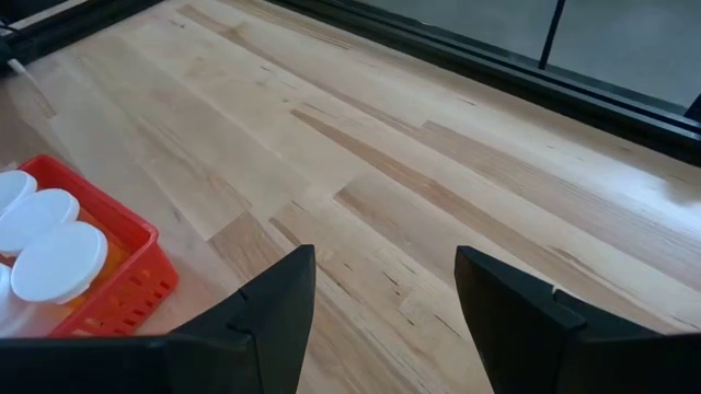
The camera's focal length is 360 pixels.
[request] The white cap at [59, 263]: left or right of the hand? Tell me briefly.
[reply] Left for the white cap at [59, 263].
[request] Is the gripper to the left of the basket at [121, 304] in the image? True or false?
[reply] false
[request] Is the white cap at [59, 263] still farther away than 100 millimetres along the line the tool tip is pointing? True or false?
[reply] false
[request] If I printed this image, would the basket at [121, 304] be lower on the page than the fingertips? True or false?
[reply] True.
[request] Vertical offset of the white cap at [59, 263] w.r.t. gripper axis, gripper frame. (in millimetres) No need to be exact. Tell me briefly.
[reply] Around 42 millimetres down, I think.
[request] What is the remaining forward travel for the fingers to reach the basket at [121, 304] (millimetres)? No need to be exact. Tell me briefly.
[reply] Roughly 74 millimetres ahead of the tips.
